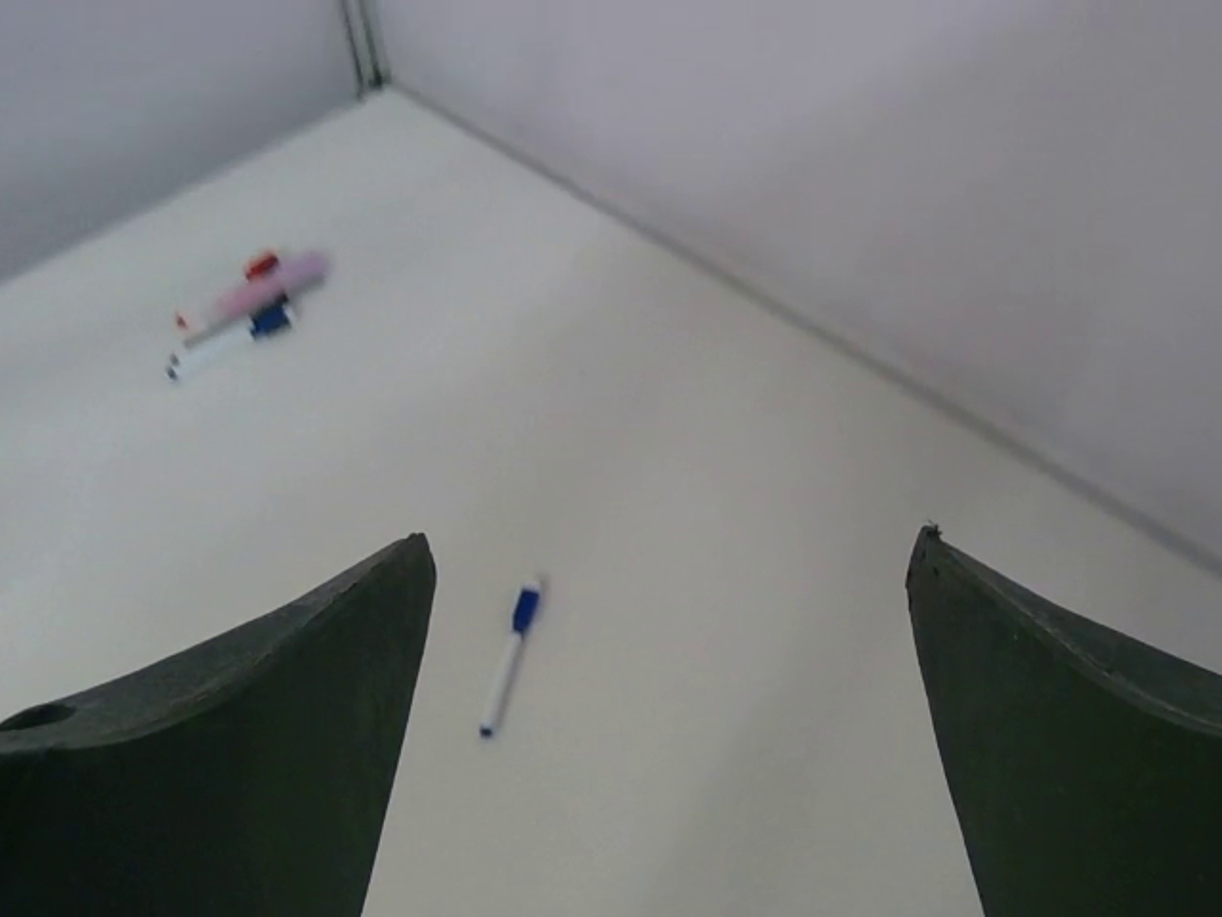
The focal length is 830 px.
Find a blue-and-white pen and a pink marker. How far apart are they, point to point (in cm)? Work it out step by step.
Blue-and-white pen: pixel (529, 593), depth ≈ 58.7 cm
Pink marker: pixel (300, 272), depth ≈ 74.5 cm
Difference in the image plane ≈ 35.6 cm
Depth difference = 74.5 − 58.7 = 15.8 cm
Total distance = √(difference in the image plane² + depth difference²) = √(35.6² + 15.8²) = 38.9 cm
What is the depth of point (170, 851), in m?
0.070
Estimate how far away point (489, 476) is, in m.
0.647
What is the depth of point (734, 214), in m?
0.765
